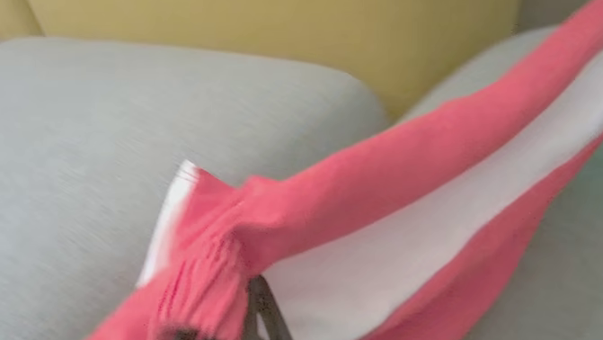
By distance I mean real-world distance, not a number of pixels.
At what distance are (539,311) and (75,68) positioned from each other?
2.474ft

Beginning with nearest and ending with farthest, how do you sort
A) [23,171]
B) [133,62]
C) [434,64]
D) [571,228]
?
[571,228] < [23,171] < [434,64] < [133,62]

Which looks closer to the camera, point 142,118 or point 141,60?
point 142,118

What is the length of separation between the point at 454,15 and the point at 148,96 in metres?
0.391

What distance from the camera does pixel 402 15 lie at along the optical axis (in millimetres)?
594

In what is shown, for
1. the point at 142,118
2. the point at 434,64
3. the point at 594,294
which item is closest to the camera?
the point at 594,294

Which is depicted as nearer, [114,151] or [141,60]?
[114,151]

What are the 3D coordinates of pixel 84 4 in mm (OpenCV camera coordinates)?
(-488, -373, 998)

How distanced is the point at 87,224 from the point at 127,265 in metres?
0.055

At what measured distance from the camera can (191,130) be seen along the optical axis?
46.1 cm

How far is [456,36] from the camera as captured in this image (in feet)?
2.069

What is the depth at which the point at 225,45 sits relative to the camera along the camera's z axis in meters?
0.773

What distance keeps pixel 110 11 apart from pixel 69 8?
0.180 meters

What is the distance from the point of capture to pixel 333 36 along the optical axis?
64.5cm

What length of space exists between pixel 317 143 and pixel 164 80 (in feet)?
0.798

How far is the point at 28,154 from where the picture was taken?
1.499 feet

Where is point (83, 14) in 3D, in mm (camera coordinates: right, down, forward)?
(-502, -360, 1019)

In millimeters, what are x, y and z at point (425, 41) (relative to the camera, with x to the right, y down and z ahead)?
(151, -154, 609)

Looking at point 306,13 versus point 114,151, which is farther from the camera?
point 306,13

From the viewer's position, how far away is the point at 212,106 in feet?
1.657

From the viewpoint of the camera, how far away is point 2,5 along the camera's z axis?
123.3 cm

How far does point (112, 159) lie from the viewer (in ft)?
1.396

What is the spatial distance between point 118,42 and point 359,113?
577mm
